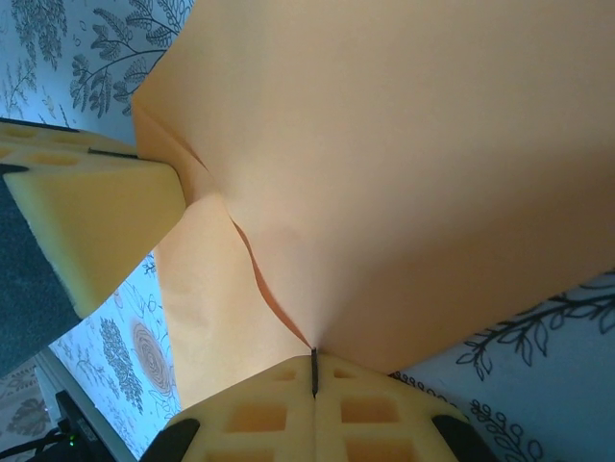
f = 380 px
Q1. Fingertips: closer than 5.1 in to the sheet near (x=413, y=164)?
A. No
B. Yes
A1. B. Yes

